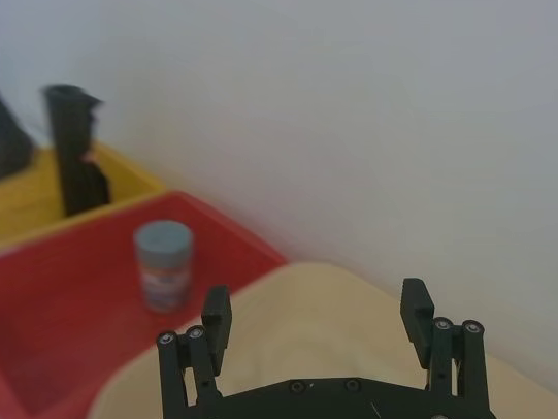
distance point <64, 366> and point <22, 344>
Answer in centimetres. Just the number. -> 4.7
Point <313, 46> and point <536, 156>: which is further from the camera? -> point <313, 46>
Which is nearer to us in this shot, point <42, 68> or point <435, 23>? -> point <435, 23>
Compared with point <64, 366>, is point <73, 82> closer to the camera? -> no
Please report the distance between the lens and point <22, 344>. Answer in centimetres. Just the number. -> 35.4
